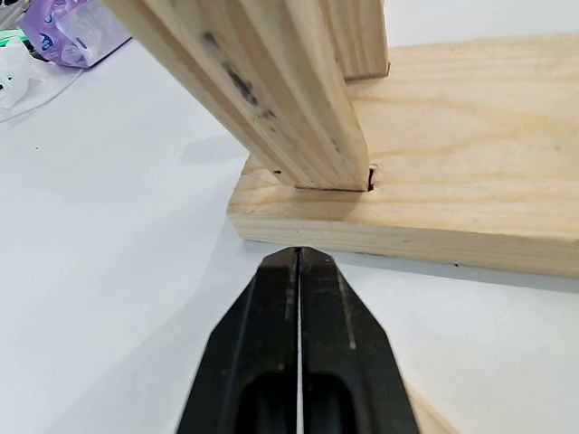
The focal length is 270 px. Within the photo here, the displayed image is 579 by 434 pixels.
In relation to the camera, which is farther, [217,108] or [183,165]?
[183,165]

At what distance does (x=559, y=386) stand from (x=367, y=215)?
8.6 cm

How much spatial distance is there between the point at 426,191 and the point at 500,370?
70 millimetres

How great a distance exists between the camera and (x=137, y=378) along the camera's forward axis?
13.0cm

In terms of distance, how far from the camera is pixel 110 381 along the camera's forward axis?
0.133m

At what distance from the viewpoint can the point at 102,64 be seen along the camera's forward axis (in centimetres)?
35.3

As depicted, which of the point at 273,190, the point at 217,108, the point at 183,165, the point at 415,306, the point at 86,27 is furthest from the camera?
the point at 86,27

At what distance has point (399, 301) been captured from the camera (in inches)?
4.46

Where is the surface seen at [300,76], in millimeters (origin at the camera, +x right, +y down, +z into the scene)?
(1, -43, 73)

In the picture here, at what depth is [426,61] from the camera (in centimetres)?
15.4

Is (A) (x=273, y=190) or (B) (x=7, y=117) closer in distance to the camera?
(A) (x=273, y=190)

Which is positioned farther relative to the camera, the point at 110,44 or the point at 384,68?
the point at 110,44

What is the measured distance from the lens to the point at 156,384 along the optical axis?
0.415 feet

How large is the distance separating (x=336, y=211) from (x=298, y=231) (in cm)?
2.2

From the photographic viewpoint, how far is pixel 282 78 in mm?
74

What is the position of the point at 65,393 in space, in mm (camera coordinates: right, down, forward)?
(-115, 78, 136)

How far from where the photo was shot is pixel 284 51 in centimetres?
6.7

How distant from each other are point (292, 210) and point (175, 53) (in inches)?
2.84

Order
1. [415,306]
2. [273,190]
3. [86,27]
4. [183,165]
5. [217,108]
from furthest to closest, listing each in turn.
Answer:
[86,27]
[183,165]
[273,190]
[415,306]
[217,108]

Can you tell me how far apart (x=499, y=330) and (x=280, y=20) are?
0.119 meters

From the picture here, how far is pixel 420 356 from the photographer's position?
102 mm

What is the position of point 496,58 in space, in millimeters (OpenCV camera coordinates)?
(103, -92, 140)

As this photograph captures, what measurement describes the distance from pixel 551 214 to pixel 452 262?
35mm
